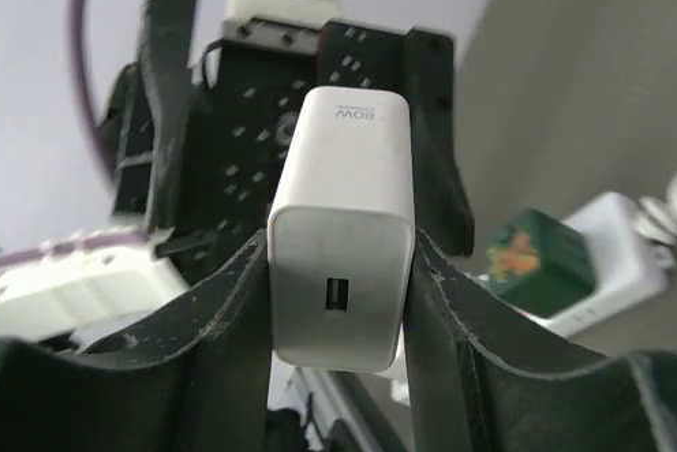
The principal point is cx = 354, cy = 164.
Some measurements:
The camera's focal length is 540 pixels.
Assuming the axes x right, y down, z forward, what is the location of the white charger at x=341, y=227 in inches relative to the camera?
(-0.1, 0.5, 4.3)
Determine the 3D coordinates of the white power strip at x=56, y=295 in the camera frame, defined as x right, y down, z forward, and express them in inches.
(-8.0, 3.5, 14.1)
